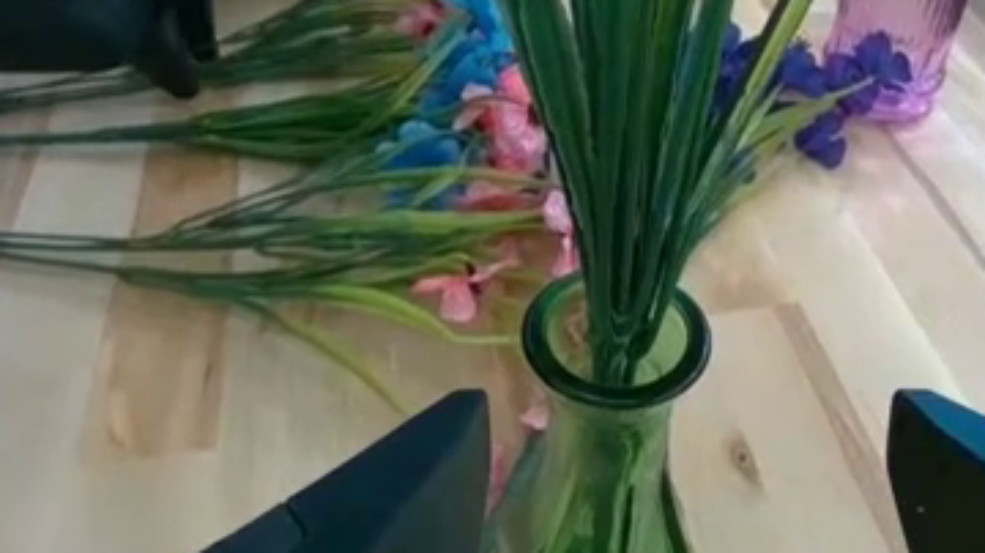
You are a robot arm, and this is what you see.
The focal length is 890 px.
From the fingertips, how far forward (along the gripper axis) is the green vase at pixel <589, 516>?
Around 68 mm.

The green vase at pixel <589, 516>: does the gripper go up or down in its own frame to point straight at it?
Down.

